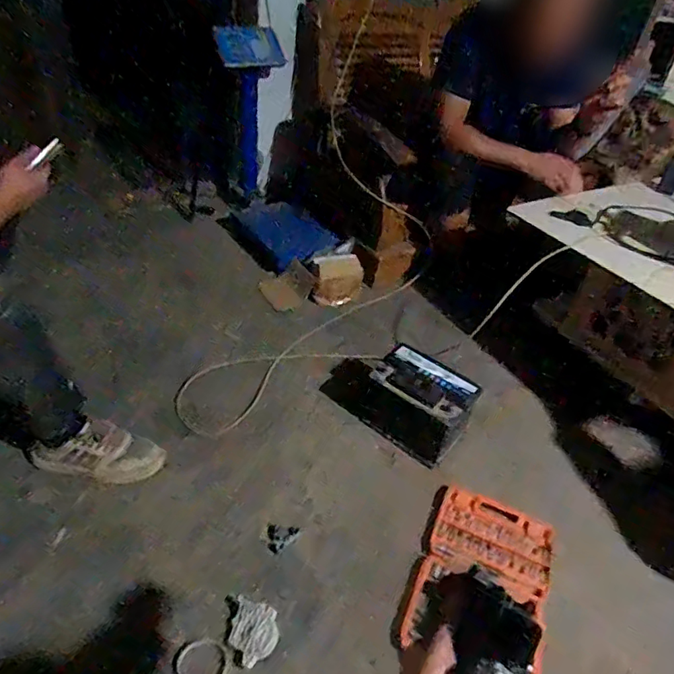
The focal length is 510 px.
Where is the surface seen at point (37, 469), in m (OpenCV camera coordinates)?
(-0.676, 0.299, 1.155)

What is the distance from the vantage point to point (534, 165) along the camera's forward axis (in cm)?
157.7

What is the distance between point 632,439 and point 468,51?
4.095 ft

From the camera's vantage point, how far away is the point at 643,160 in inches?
84.77

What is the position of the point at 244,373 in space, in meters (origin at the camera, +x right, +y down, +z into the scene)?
(-0.264, 0.105, 1.465)

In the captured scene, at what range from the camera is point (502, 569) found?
1085 millimetres

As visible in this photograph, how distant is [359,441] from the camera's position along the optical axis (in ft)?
4.366

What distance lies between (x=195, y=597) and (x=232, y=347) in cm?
77.9

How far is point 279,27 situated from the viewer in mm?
1736

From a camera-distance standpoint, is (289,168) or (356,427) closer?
(356,427)

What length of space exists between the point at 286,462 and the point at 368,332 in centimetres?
70.1

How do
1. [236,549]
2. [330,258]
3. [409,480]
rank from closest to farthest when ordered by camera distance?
[236,549] < [409,480] < [330,258]

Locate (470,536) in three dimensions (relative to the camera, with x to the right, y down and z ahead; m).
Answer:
(0.295, 0.440, 1.128)

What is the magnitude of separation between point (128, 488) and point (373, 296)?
1.030 meters

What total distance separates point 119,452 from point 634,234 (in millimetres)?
1400

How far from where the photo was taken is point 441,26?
183.0cm

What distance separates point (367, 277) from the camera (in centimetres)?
181.6

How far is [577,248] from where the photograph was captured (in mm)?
1319

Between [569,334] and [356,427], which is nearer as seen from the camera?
[356,427]

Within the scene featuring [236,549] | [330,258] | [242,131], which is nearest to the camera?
[236,549]

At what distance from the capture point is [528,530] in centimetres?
115.3

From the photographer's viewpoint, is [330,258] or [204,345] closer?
[204,345]

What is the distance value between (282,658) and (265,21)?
5.913 feet
